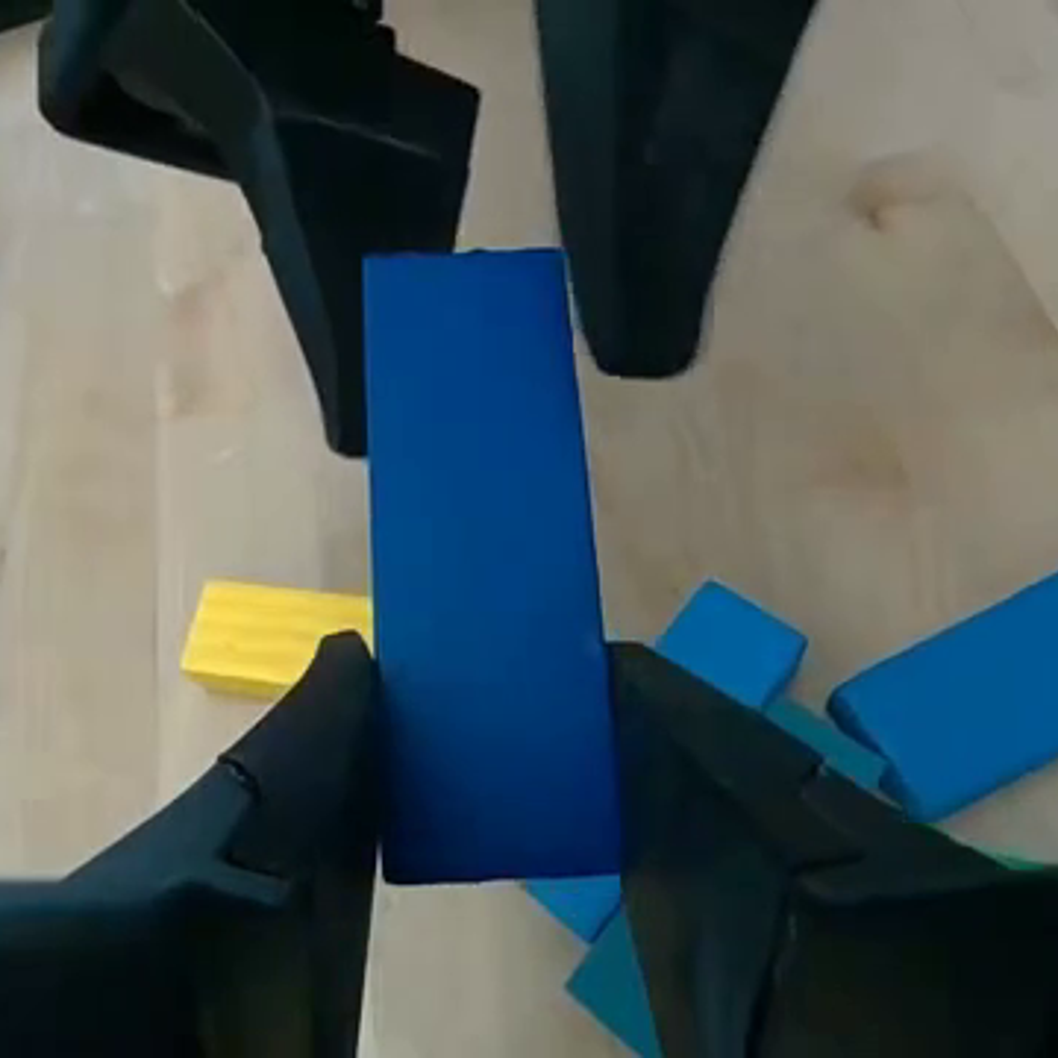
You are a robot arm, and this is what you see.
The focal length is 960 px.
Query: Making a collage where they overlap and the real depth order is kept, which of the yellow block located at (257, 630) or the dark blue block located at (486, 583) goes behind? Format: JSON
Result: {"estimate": "the yellow block"}
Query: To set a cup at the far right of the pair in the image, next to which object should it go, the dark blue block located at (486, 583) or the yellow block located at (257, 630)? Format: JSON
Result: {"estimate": "the dark blue block"}
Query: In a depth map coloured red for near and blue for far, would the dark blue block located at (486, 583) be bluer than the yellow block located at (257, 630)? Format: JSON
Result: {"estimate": "no"}
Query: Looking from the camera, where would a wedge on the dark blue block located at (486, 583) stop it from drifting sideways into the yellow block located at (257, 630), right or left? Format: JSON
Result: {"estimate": "left"}
